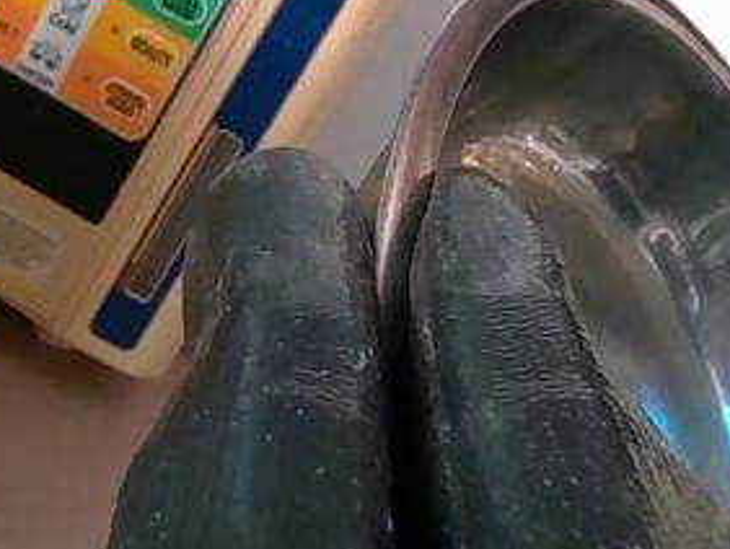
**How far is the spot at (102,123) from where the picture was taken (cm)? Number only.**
34.2

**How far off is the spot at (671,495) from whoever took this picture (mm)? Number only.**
63

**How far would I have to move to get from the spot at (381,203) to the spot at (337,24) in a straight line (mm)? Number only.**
256

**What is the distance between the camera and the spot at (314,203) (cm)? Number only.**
9.0

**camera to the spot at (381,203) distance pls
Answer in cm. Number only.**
9.6

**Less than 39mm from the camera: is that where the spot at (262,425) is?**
No

